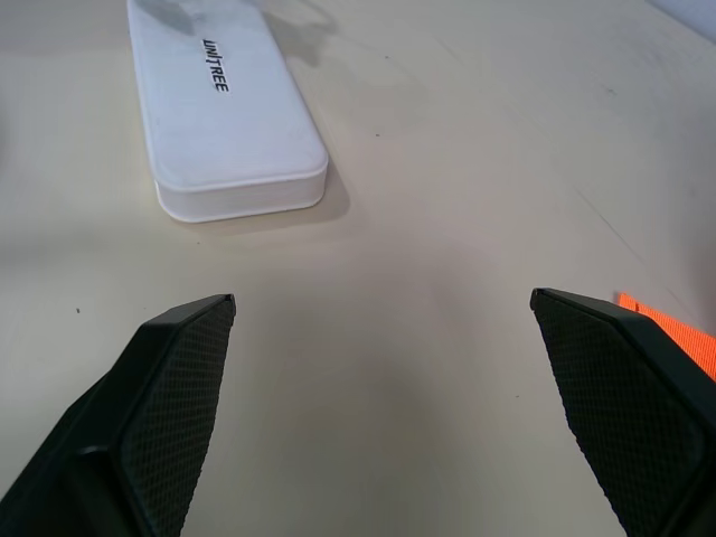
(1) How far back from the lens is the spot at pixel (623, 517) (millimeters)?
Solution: 69 mm
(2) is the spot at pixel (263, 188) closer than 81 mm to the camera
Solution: no
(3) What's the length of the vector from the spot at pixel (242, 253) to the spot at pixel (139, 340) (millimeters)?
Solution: 125 mm
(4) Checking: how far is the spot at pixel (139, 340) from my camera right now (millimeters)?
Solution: 70 mm
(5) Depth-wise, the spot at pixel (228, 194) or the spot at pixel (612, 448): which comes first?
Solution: the spot at pixel (612, 448)
